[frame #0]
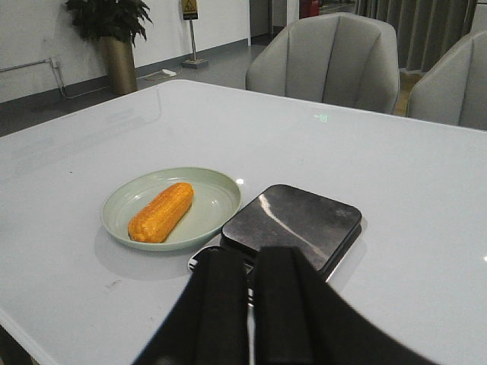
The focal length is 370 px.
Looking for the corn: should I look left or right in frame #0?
left
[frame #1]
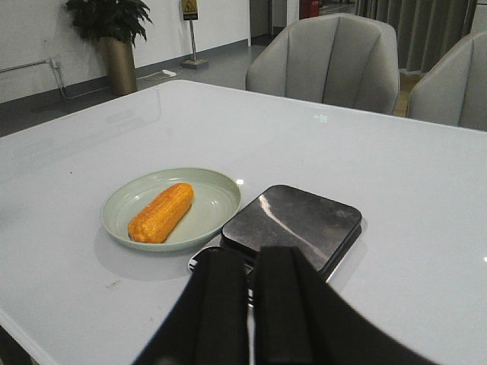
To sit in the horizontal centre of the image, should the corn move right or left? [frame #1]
right
